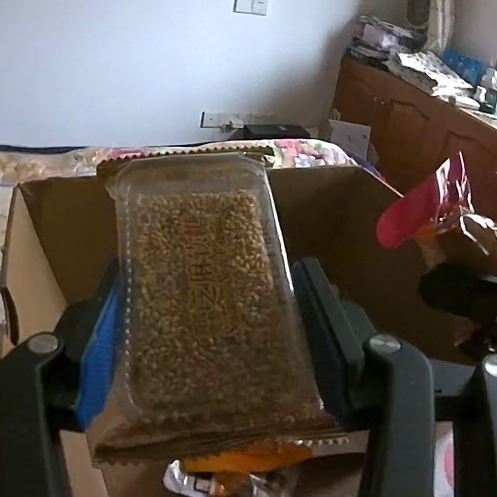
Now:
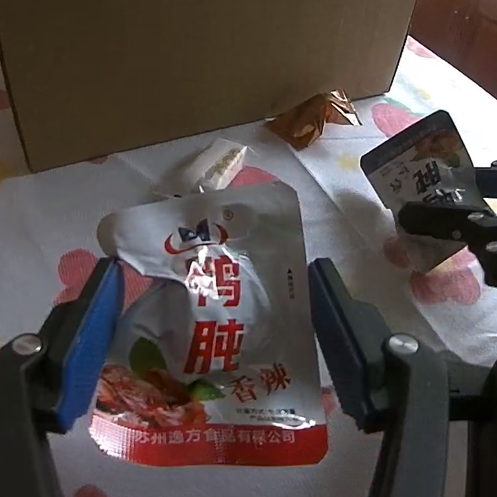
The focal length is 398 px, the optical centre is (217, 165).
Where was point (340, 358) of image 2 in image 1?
on the gripper
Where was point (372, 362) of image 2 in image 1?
on the gripper
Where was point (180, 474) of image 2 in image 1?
out of view
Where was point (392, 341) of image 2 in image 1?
on the gripper
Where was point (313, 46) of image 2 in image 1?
hidden
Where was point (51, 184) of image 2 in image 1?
out of view
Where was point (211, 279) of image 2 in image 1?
out of view
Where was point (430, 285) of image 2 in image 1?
out of view
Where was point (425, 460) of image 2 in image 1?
on the gripper
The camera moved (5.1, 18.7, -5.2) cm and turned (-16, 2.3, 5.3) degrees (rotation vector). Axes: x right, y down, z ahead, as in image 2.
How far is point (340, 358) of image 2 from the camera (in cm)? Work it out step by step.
In image 1: it moves with the camera, so can't triangulate
Depth by eye ≈ 8.2 cm
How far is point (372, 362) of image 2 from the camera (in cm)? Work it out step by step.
In image 1: it moves with the camera, so can't triangulate
Depth by eye ≈ 7.0 cm
